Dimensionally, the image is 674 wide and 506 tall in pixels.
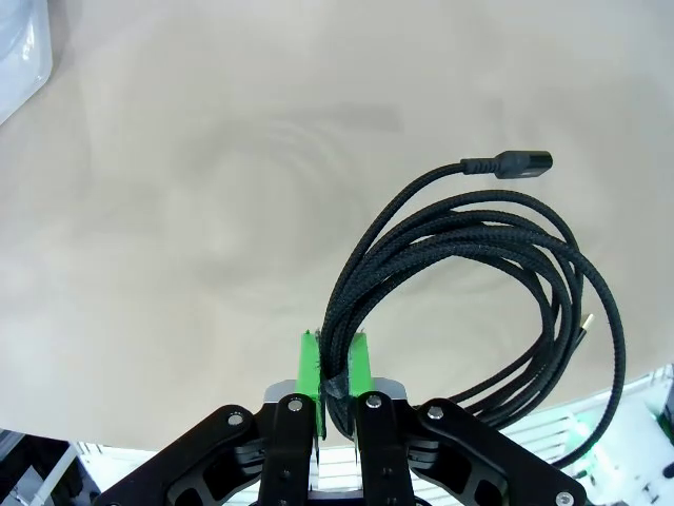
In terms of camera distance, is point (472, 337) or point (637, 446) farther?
point (637, 446)

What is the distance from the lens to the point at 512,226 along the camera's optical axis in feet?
0.433

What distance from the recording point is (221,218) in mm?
262

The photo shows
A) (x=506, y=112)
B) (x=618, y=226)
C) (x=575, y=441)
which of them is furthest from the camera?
(x=575, y=441)

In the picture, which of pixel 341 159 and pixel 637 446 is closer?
pixel 341 159

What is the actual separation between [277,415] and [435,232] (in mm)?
81

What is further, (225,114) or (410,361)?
(410,361)

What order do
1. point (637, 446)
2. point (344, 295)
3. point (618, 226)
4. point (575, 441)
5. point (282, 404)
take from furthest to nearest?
point (575, 441), point (637, 446), point (618, 226), point (344, 295), point (282, 404)

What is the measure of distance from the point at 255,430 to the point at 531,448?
586 mm

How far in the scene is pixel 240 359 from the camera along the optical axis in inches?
11.48

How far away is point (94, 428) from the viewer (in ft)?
1.043

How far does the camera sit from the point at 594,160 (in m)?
0.249

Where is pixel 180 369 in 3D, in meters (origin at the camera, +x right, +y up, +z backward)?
(-0.131, -0.092, -0.295)

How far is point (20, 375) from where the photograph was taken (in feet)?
1.000

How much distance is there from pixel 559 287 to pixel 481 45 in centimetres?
18.9

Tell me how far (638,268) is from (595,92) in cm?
16.3

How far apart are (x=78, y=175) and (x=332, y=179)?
8.02 inches

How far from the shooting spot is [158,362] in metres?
0.293

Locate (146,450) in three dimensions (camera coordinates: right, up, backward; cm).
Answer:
(-19.2, -19.4, -32.2)

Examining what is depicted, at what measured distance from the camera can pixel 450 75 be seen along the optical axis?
0.236 meters

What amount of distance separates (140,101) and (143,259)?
0.120 meters

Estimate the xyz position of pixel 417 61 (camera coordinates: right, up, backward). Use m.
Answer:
(0.056, 0.136, -0.234)

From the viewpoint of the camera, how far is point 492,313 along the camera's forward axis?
11.08 inches
